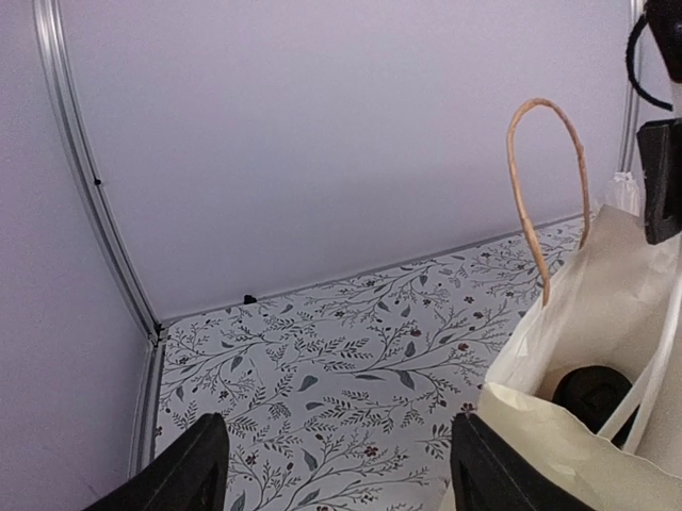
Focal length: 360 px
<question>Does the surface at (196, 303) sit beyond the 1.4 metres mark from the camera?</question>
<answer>No.</answer>
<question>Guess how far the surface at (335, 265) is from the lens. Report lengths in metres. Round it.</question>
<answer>0.67</answer>
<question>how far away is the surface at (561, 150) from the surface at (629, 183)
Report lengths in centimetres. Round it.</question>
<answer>34</answer>
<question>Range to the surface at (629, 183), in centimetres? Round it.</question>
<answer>39</answer>
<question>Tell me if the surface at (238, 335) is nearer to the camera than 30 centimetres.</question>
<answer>No.</answer>
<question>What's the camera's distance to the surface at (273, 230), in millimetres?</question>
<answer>605</answer>
